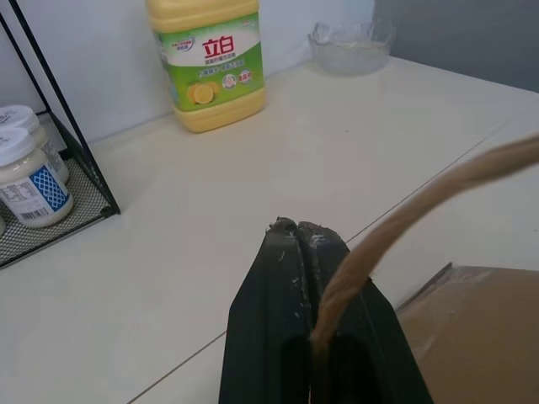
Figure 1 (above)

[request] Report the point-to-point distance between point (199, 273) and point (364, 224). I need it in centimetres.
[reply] 16.2
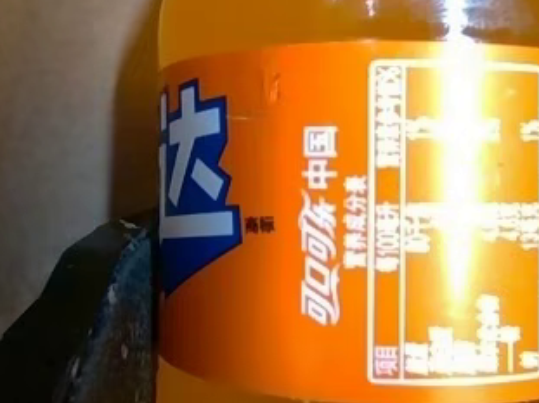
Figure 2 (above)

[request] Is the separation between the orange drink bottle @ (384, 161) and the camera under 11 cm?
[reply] yes
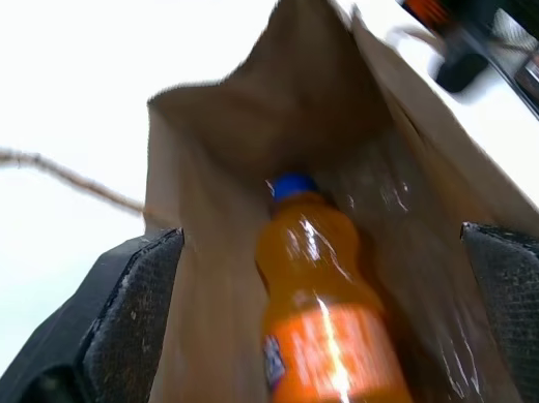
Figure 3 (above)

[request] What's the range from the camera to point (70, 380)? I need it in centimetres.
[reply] 5.8
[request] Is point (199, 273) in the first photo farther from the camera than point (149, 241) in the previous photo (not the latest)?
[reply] yes
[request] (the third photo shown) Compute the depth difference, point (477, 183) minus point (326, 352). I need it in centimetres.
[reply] -5.4
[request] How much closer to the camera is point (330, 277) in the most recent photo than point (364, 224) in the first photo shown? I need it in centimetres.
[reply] 14.6
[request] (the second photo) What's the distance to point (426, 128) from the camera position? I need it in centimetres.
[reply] 6.8
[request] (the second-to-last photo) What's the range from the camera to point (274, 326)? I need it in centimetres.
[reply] 7.1
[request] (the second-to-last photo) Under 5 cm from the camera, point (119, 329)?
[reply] no
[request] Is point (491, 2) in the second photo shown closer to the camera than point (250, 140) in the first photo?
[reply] yes
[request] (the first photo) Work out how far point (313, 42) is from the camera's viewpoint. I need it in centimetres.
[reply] 60.1
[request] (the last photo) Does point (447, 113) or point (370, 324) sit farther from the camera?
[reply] point (370, 324)
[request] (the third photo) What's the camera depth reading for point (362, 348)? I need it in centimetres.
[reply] 15.7
